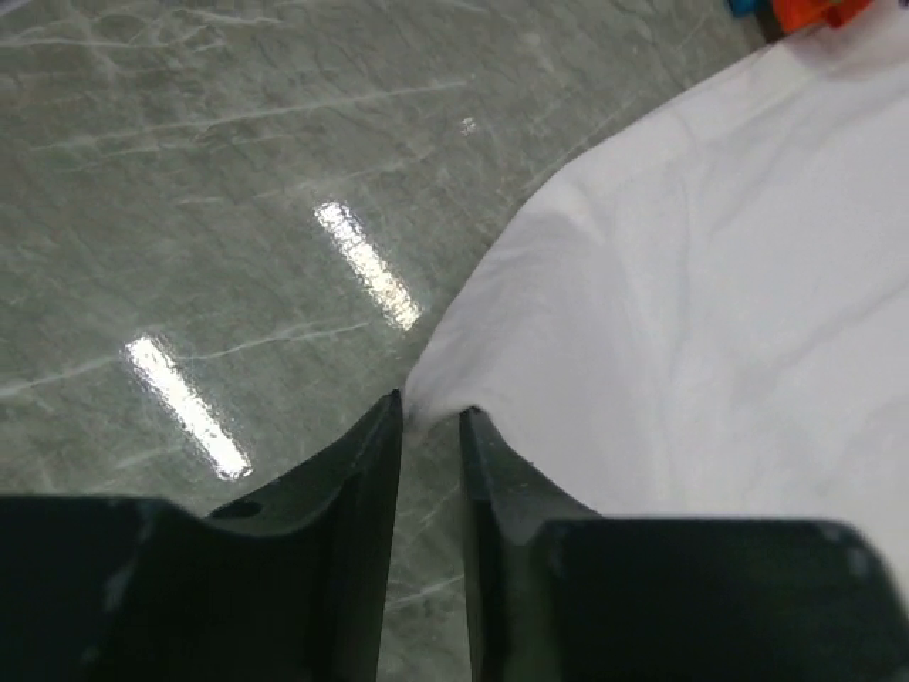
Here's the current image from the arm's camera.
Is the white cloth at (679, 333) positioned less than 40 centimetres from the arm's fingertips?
yes

